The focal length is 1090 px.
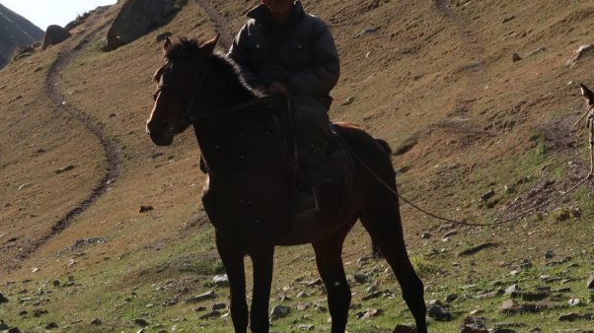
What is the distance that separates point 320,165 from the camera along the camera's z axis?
10.6 metres

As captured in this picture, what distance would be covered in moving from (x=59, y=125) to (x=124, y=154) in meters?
9.24

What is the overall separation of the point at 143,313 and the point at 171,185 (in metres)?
17.1

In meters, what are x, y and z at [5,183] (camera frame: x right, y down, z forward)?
(-12.17, 0.72, 45.38)

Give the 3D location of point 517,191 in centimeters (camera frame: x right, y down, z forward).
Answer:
(469, 53, 2321)

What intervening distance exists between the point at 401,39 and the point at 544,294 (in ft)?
114

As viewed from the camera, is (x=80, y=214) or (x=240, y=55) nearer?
(x=240, y=55)

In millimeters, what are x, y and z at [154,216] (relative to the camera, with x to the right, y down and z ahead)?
(-4297, 1499, 32811)

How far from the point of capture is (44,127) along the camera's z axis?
54.0 m

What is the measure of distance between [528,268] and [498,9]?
31.6m

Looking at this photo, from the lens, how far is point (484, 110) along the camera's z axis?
31.2m

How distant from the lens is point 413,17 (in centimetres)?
5295

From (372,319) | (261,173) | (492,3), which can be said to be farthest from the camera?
(492,3)

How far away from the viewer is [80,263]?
2893 cm

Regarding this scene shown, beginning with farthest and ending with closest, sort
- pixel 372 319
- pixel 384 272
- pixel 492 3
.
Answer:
pixel 492 3 → pixel 384 272 → pixel 372 319

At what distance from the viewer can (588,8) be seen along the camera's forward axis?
40009 mm

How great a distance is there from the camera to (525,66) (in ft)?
118

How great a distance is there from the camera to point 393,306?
56.7 feet

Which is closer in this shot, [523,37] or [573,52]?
[573,52]

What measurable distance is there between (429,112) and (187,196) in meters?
8.09

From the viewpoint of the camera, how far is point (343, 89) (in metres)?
46.3

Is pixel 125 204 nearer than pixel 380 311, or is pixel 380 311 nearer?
pixel 380 311

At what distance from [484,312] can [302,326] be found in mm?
2701
